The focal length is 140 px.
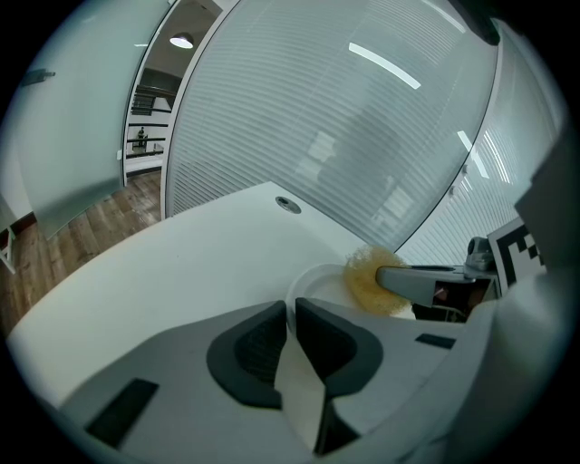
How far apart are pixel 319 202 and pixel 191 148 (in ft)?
1.888

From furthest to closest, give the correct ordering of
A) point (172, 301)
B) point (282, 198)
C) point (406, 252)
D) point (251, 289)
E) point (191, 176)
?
point (191, 176) → point (406, 252) → point (282, 198) → point (251, 289) → point (172, 301)

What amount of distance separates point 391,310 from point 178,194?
884mm

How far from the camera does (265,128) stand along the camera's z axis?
36.8 cm

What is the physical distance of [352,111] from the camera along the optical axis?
0.944 feet

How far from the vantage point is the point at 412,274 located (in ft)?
0.341

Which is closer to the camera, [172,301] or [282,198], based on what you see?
[172,301]

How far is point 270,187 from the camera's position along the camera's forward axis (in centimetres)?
34.7

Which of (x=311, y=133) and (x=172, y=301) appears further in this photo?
(x=311, y=133)

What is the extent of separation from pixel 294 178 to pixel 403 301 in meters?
0.406

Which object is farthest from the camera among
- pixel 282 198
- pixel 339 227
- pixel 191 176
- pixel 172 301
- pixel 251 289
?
pixel 191 176

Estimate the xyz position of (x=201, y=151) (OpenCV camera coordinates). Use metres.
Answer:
(-0.354, -0.323, 0.453)

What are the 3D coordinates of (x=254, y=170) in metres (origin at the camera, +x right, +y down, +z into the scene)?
(-0.119, -0.208, 0.439)

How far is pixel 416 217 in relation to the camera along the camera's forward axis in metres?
0.358

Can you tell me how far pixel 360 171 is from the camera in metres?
0.358

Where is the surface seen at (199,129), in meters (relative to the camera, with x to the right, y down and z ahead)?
(-0.354, -0.407, 0.410)

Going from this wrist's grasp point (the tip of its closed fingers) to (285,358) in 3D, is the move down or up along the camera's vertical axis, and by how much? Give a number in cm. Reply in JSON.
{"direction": "down", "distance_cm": 5.5}

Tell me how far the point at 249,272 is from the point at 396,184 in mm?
460

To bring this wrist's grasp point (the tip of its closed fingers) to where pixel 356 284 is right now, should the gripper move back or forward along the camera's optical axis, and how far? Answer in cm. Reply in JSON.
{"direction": "forward", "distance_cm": 4.6}

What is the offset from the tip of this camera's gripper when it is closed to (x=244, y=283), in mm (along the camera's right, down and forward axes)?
(-50, -4, 11)

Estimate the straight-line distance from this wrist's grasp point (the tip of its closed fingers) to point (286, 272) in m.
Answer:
0.050

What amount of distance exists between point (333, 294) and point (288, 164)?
38.5cm

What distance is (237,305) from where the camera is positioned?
0.101 meters

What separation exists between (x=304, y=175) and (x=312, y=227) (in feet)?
0.672

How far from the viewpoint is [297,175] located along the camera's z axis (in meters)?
0.412

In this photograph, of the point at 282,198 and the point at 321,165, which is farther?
the point at 321,165

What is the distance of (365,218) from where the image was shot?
16.23 inches
